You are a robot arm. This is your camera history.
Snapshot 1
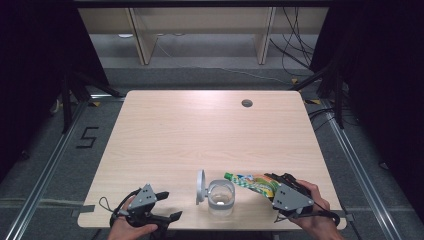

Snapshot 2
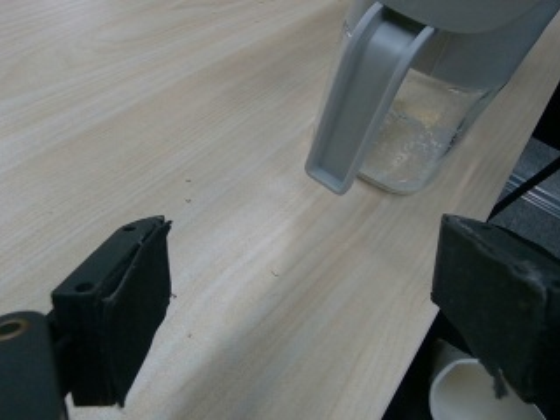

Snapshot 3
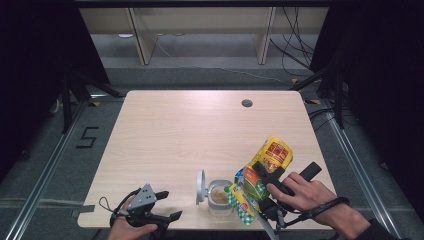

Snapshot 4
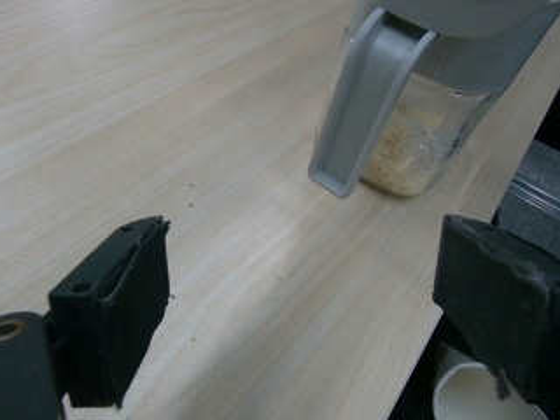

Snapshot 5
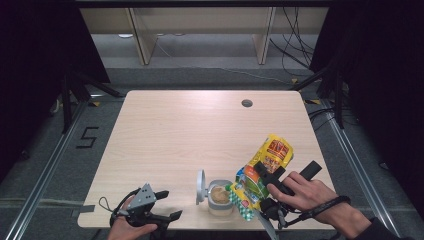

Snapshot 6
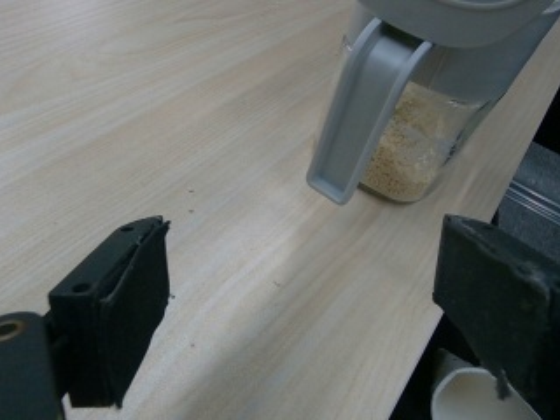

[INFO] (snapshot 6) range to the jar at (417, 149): 0.177 meters
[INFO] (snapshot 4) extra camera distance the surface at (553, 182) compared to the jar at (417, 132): 0.996 meters
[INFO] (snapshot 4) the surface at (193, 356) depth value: 0.140 meters
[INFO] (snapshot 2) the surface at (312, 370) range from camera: 0.143 meters
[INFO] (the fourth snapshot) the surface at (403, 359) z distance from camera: 0.152 meters
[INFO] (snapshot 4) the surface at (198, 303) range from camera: 0.153 meters
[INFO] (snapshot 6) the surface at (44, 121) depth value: 0.203 meters
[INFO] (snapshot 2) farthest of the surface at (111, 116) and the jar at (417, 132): The surface at (111, 116)
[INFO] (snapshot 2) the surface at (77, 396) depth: 0.068 meters
